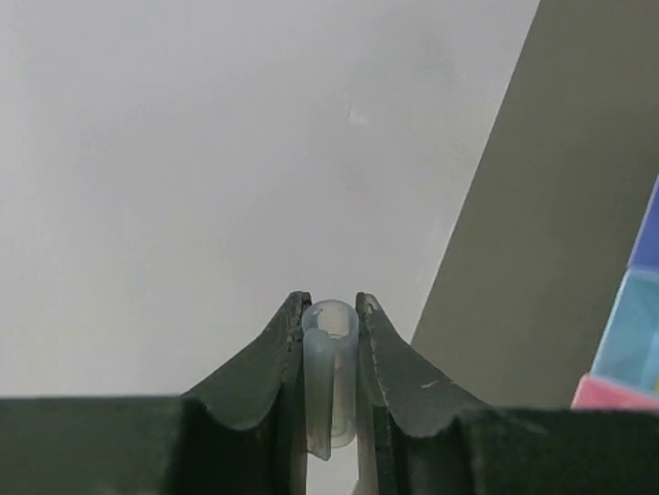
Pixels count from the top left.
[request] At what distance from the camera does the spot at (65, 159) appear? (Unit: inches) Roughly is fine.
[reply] 13 inches
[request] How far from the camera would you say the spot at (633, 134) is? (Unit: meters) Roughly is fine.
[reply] 0.46 meters
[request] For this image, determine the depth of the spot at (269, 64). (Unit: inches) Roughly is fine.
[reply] 16 inches
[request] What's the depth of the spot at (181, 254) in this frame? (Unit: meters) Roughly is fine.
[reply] 0.40 meters
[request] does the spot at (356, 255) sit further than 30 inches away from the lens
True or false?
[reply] false
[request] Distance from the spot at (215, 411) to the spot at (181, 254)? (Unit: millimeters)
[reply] 340 millimeters
